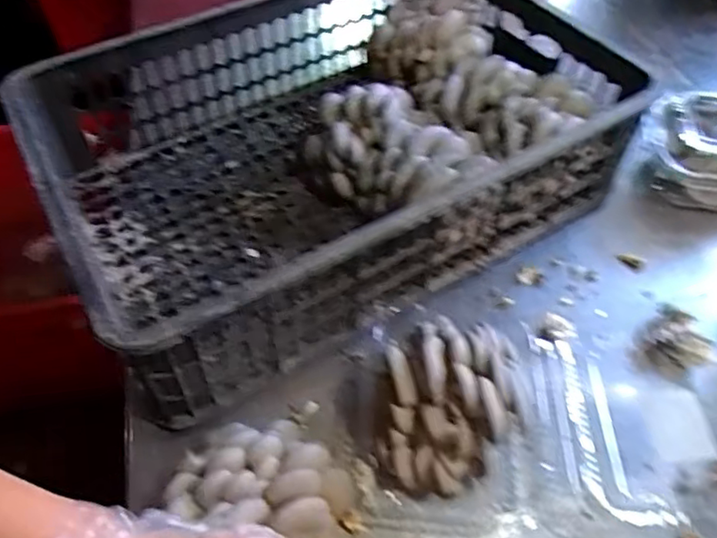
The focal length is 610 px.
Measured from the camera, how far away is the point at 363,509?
525mm

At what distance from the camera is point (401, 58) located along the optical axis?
76.0 centimetres

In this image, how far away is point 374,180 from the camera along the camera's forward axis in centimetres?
67.6

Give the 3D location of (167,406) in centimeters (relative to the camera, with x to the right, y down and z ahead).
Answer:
(-17.4, 12.4, 55.8)

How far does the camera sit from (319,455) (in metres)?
0.490

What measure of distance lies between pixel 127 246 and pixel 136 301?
0.079m

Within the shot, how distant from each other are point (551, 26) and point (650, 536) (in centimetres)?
52.2

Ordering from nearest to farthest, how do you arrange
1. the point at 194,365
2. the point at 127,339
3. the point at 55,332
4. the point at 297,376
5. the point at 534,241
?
the point at 127,339
the point at 194,365
the point at 297,376
the point at 534,241
the point at 55,332

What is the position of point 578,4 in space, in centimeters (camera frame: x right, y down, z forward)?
(38.4, -46.4, 104.8)

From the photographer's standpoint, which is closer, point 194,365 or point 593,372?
point 194,365

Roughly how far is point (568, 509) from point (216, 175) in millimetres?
524

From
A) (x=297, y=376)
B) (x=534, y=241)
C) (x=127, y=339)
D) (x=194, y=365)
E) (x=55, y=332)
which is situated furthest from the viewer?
(x=55, y=332)

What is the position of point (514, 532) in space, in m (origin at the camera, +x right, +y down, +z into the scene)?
(0.124, 0.210, 0.513)

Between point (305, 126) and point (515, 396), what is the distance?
479mm

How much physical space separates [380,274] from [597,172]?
29.7 cm

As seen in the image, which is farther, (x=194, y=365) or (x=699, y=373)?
(x=699, y=373)

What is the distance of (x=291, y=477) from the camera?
1.506 ft

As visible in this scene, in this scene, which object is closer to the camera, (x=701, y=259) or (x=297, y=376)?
(x=297, y=376)

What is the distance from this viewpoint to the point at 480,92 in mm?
699

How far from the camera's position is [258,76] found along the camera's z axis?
79.4 centimetres

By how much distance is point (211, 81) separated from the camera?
2.499 ft

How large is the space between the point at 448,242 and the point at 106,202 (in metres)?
0.413

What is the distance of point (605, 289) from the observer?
2.162 feet
